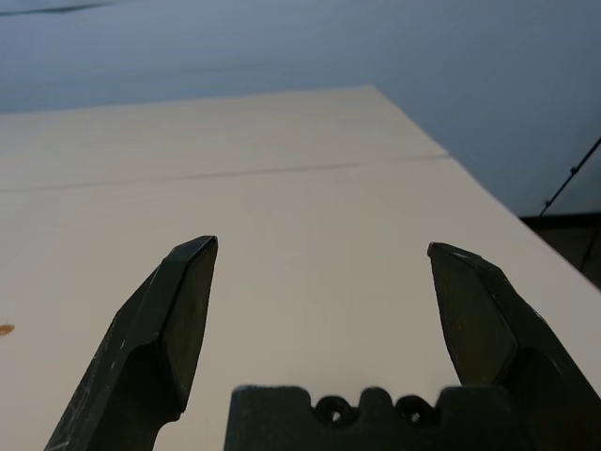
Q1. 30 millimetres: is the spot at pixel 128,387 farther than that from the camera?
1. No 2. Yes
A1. 2

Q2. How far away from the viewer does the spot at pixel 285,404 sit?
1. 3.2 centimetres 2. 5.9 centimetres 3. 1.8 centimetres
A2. 2

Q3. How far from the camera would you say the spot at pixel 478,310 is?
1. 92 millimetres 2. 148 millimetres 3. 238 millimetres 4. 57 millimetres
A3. 1

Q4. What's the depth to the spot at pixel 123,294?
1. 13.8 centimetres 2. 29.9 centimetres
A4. 2

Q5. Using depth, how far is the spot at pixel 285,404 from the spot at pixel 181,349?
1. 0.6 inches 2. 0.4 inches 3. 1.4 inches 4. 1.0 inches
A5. 3

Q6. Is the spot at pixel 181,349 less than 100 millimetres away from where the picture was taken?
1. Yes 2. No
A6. 1

